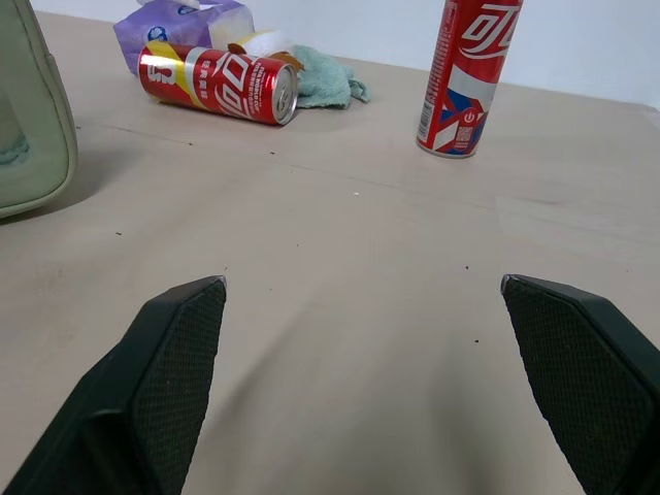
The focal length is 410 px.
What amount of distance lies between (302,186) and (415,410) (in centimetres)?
18.3

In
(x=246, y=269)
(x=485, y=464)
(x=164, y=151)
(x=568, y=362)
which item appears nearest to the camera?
(x=568, y=362)

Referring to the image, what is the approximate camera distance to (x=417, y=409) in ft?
0.53

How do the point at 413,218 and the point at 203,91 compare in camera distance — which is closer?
the point at 413,218

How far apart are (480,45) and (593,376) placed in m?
0.30

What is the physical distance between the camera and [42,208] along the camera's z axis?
0.816ft

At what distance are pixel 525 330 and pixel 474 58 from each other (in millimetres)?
277

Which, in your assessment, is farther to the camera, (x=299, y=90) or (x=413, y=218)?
(x=299, y=90)

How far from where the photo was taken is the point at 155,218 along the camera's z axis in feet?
0.83

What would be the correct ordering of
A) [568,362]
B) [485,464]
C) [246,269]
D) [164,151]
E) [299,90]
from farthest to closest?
[299,90] → [164,151] → [246,269] → [485,464] → [568,362]

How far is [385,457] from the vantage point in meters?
0.15

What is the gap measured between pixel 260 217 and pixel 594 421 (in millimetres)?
218

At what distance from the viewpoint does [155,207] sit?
0.26 m

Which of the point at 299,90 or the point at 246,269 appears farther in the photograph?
the point at 299,90

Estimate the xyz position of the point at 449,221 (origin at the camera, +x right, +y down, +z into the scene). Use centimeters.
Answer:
(8.4, -1.7, 27.7)

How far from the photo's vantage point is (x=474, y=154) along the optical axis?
37.2 cm

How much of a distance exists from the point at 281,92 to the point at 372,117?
0.350ft

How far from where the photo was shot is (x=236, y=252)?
232mm

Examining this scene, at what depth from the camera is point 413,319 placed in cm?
20.0

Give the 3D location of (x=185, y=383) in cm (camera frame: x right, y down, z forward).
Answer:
(-2.5, 2.5, 7.4)

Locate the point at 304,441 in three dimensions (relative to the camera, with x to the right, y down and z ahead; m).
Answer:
(-0.008, 0.071, 0.148)

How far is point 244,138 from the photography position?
0.35 meters
